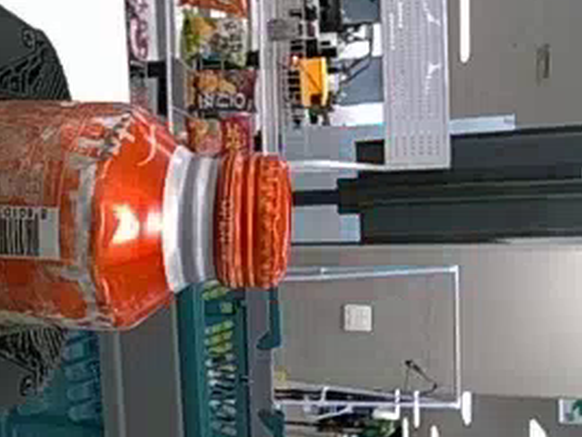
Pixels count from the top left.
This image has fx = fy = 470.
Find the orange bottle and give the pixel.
<109, 216>

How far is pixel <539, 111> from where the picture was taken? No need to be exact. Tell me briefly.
The camera is separated from pixel <539, 111> by 3.9 m.

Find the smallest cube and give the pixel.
I don't see the smallest cube anywhere in the frame.

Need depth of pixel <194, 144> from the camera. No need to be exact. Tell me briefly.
Pixel <194, 144> appears at a camera distance of 1.5 m.

